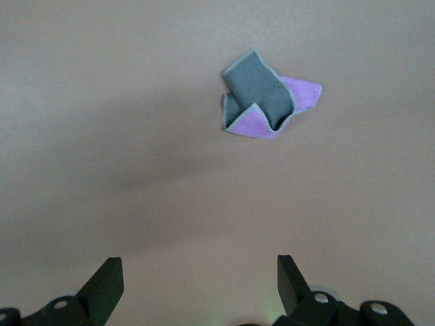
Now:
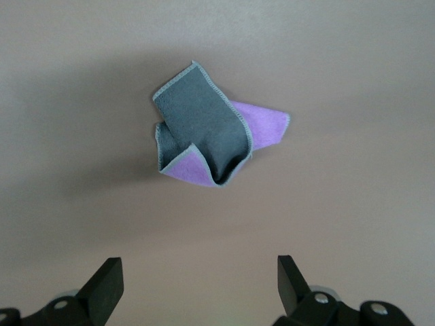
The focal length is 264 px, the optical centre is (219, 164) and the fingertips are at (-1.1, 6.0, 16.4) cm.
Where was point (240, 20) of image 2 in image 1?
[285, 17]
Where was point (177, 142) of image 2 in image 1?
[241, 105]
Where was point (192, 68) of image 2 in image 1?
[251, 52]
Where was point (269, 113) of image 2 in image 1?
[306, 83]
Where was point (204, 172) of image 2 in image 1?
[263, 122]
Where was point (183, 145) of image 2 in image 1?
[245, 106]
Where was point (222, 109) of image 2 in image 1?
[272, 80]
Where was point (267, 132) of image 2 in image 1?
[306, 98]
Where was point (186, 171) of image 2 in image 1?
[248, 125]
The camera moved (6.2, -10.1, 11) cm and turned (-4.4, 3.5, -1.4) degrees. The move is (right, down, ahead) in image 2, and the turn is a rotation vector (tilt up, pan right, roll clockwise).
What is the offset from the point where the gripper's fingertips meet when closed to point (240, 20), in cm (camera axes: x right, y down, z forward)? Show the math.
In image 1: (285, 17)
Lens distortion: small
Corrected for the turn = (285, 17) rotated by (4.4, -3.5, 1.4) degrees = (275, -7)
Disparity in x = 275 - 240 = 35 px
Pixels from centre = 275 - 219 = 56 px
Depth = (focal length · move right - pixels from centre · move ahead) / disparity = (264 · 6.2 - 56 · 11) / 35 = (1636.8 - 616) / 35 = 1020.8 / 35 = 29.2 cm
Right of the camera ≈ 2.4 cm
Down from the camera ≈ -16.2 cm
From the fingertips = (right, down, depth) - fingertips = (2.4, -16.2, 29.2) - (-1.1, 6.0, 16.4) = (3.5, -22.2, 12.8) cm
Between the fingers? no
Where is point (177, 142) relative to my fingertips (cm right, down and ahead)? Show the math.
In image 1: (241, 105)
Lens distortion: small
Corrected for the turn = (241, 105) rotated by (4.4, -3.5, 1.4) degrees = (227, 84)
Disparity in y = 84 - 142 = -58 px
Pixels from centre = 84 - 164 = -80 px
Depth = (focal length · move down - pixels from centre · move ahead) / disparity = (264 · (-10.1) - (-80) · 11) / (-58) = (-2666.4 - (-880)) / (-58) = -1786.4 / (-58) = 30.8 cm
Right of the camera = (x - centre x) · depth / focal length = (177 - 219) · 30.8 / 264 = -4.9 cm
Down from the camera = (y - centre y) · depth / focal length = (142 - 164) · 30.8 / 264 = -2.6 cm
From the fingertips = (right, down, depth) - fingertips = (-4.9, -2.6, 30.8) - (-1.1, 6.0, 16.4) = (-3.8, -8.6, 14.4) cm
Between the fingers? no
